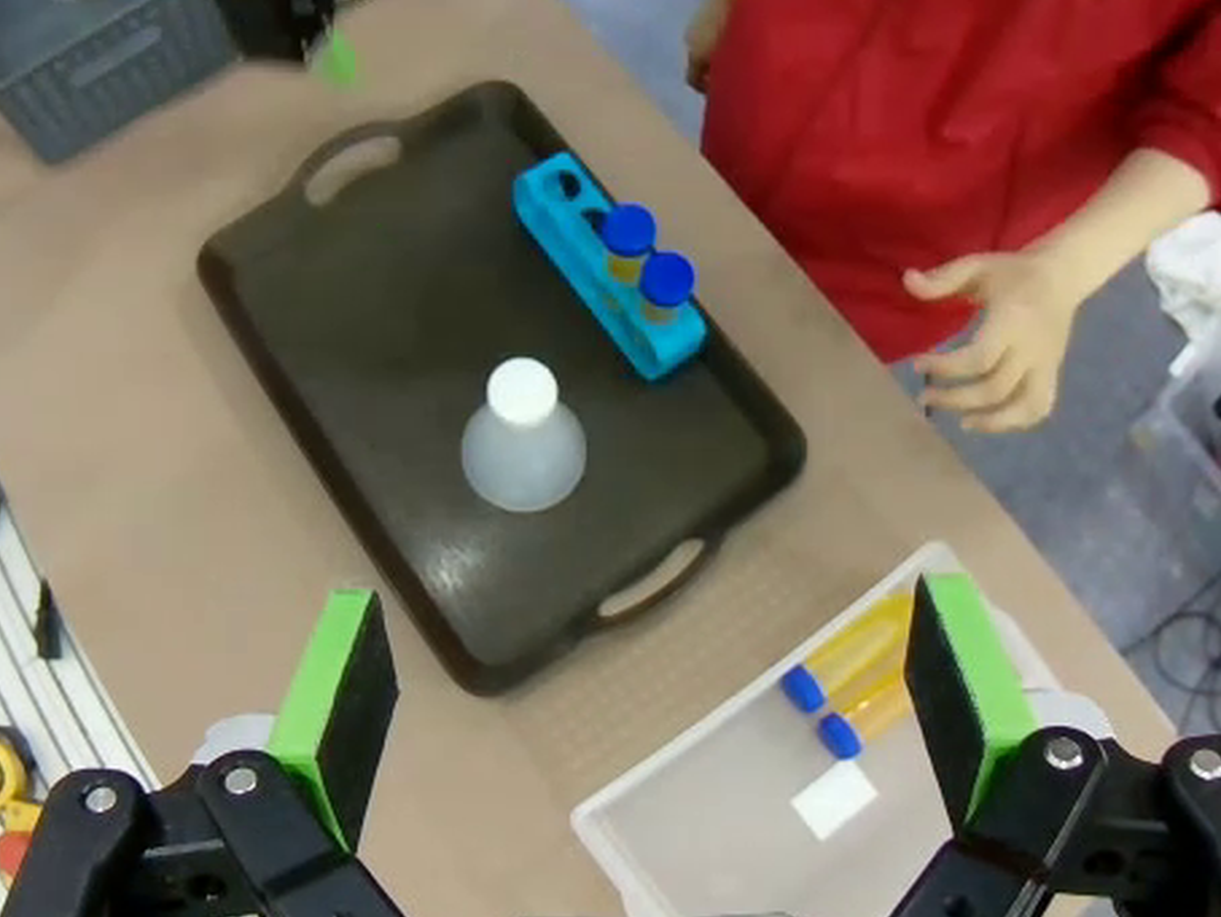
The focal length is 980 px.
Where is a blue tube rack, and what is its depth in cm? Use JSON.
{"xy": [560, 200], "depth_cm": 67.2}
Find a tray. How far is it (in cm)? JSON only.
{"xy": [385, 281], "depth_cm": 70.1}
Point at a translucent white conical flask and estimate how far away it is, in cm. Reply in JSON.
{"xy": [523, 445], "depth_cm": 56.4}
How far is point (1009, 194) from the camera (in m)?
0.692
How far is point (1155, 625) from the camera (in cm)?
156.3
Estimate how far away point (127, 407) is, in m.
0.647
